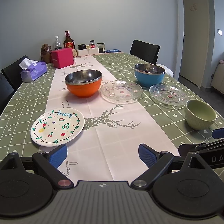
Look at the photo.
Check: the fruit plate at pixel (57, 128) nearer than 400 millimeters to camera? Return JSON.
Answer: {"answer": true}
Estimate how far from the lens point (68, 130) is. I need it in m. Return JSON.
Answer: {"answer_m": 0.299}
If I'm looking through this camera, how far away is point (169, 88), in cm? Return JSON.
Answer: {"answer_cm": 47.1}
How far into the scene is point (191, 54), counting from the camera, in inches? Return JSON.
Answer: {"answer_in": 85.2}
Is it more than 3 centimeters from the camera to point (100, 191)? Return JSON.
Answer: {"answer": true}
